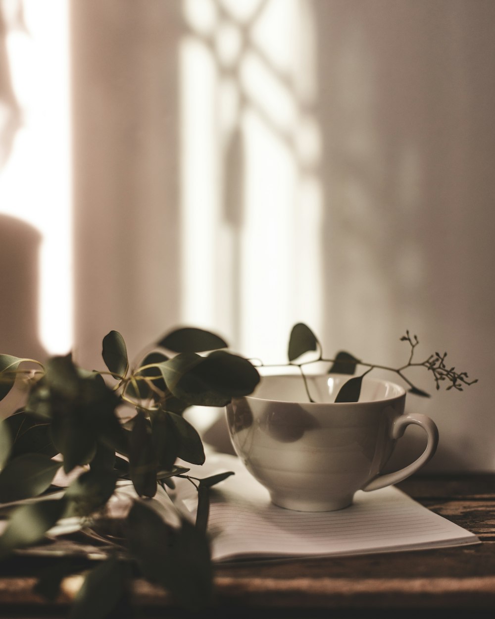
The white ceramic cup: how long? Use mm. Digits only.
119
The green leaf seen at (171, 556): how long? Use mm. Digits only.
57
Quick one: is the green leaf seen at (171, 556) under 80 mm wide? Answer yes or no.
yes
In terms of depth, which comes first from the camera: the open notebook or the green leaf seen at (171, 556)?
green leaf
Distance of the white ceramic cup seen at (323, 438) relative to the green leaf seen at (171, 556)? Use mm. Digits only.
114
